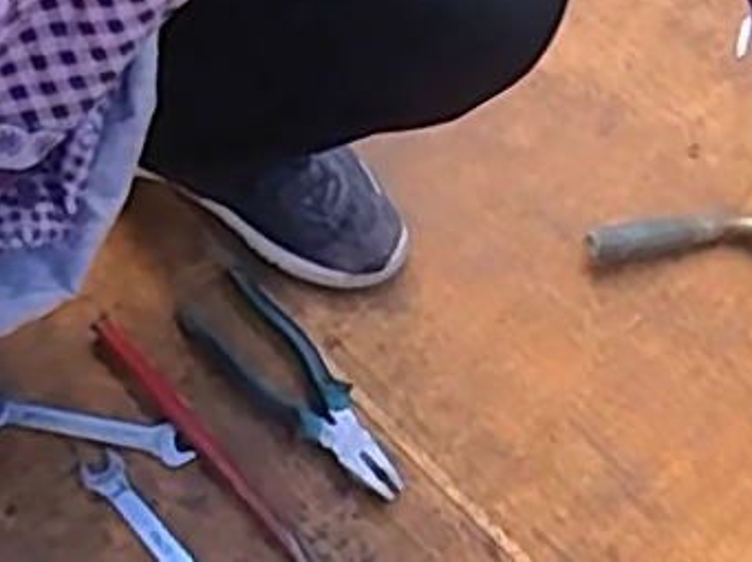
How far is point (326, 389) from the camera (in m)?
0.87
